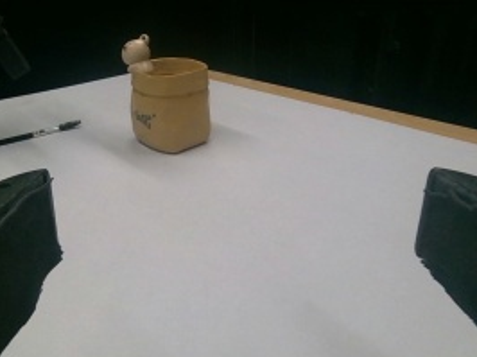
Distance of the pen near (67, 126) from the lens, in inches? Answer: It's roughly 18.0 inches from the lens.
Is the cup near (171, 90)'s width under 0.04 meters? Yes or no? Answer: no
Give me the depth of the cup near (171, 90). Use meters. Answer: Roughly 0.350 meters.
